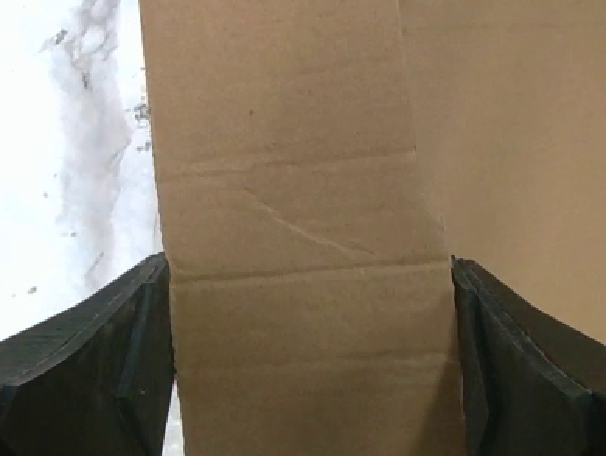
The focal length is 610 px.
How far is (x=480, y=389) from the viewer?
0.369 feet

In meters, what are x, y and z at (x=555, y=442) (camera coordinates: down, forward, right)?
(0.026, 0.073, 0.031)

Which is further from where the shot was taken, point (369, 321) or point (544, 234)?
point (544, 234)

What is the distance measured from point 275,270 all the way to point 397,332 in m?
0.029

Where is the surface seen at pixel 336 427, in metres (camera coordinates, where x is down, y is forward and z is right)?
(0.041, 0.129, 0.007)

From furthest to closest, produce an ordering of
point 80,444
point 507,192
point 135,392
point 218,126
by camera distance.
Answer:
1. point 507,192
2. point 218,126
3. point 135,392
4. point 80,444

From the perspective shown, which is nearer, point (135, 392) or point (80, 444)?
point (80, 444)

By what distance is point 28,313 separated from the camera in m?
0.232

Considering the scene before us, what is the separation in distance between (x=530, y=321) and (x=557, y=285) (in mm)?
142

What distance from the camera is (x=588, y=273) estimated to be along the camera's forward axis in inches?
9.01

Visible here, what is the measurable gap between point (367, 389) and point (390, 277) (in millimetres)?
24

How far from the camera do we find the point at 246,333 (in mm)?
132

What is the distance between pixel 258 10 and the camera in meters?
0.130

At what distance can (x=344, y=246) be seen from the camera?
128 mm

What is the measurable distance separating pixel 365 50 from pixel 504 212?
0.390ft

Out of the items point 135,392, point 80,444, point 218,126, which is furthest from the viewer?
point 218,126

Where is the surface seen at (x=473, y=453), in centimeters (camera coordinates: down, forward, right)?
(4.4, 12.0, 3.4)

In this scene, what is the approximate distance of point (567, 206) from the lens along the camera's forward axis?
227 mm

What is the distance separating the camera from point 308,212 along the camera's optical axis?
0.424 ft

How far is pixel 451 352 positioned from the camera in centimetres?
12.5

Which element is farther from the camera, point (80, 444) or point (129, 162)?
point (129, 162)

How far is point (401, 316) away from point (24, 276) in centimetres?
16.2

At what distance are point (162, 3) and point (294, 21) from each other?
0.031 m
